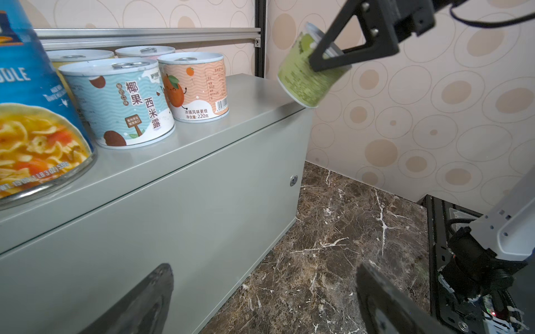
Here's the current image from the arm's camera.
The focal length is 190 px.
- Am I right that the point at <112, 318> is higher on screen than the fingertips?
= no
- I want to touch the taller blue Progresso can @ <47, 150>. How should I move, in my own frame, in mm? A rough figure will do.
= left 138 / up 43 / forward 51
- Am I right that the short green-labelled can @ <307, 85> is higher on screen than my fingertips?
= yes
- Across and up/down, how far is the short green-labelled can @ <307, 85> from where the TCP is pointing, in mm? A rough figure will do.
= right 52 / up 70
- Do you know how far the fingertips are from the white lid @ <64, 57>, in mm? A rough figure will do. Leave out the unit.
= 295
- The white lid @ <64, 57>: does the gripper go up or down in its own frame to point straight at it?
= up
